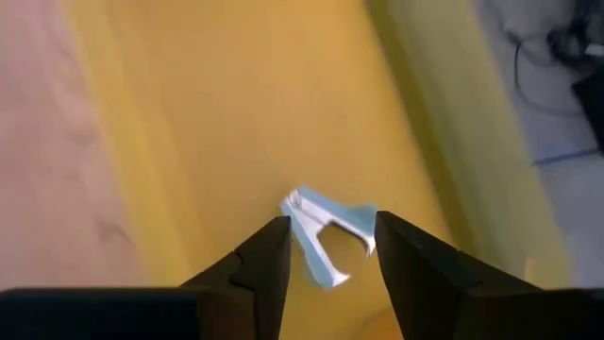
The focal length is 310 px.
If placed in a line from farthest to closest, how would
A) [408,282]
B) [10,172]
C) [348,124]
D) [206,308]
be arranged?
[348,124], [10,172], [408,282], [206,308]

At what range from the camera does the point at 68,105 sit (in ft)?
0.50

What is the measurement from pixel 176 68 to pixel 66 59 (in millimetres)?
53

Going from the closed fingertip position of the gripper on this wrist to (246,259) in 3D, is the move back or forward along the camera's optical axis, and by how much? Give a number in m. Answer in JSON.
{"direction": "back", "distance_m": 0.040}

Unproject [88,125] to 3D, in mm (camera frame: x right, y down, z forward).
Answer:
(-111, -24, 155)

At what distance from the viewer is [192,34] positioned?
180 mm

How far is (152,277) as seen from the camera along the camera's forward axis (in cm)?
15.4

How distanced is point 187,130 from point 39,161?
0.07 m

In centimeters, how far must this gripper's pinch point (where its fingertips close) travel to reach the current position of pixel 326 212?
6.1

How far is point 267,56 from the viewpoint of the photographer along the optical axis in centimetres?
19.4

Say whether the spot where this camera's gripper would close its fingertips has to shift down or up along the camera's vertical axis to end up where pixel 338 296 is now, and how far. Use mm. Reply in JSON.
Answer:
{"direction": "down", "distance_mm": 56}

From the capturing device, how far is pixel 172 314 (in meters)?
0.04

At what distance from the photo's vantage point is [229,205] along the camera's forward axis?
0.17 meters

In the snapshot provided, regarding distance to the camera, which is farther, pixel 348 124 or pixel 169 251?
pixel 348 124

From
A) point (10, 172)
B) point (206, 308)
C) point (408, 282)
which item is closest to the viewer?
point (206, 308)

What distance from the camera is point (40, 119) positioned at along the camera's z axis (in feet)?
0.49

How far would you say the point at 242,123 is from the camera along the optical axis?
0.596 feet

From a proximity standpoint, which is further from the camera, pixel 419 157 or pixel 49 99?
pixel 419 157

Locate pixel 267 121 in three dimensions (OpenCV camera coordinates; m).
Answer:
(-0.022, -0.031, 0.187)

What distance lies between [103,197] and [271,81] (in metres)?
0.11

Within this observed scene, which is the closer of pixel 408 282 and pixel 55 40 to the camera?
pixel 408 282

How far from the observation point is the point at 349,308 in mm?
184

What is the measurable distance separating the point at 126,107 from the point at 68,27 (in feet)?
0.17

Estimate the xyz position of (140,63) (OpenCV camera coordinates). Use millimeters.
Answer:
(-90, -60, 167)

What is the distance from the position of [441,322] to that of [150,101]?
0.550ft

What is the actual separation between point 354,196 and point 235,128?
0.09m

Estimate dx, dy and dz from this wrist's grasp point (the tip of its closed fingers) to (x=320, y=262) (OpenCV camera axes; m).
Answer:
(-0.002, 0.030, 0.056)
